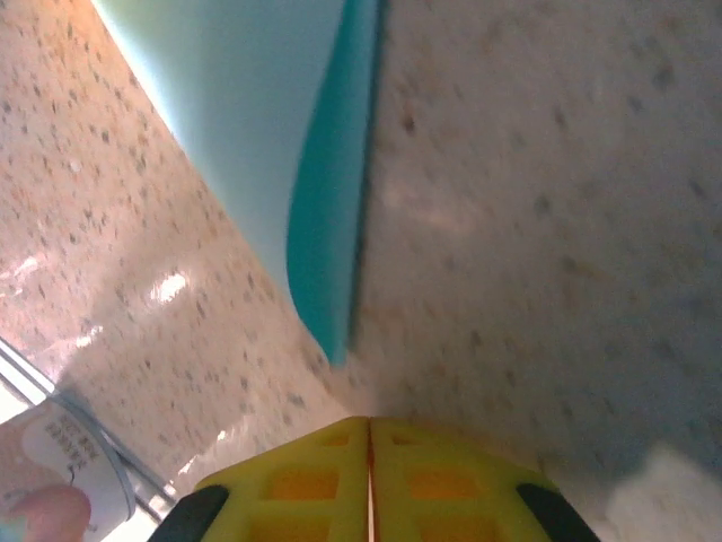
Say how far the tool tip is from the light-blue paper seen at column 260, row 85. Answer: 72 mm
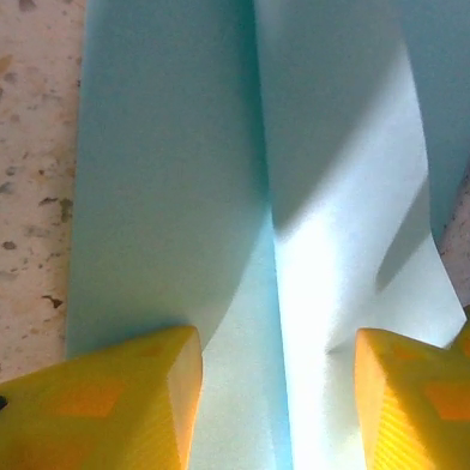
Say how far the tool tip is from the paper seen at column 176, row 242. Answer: 31 mm
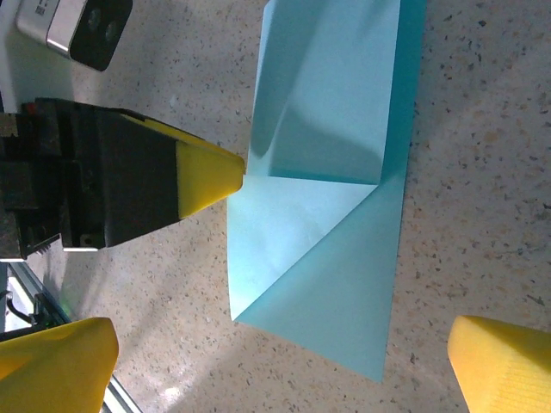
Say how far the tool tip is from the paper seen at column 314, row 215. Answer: 96 mm
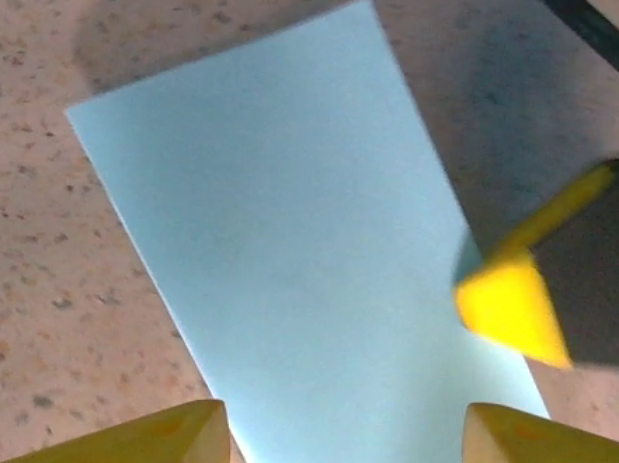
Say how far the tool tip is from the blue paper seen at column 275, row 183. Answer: 94 mm
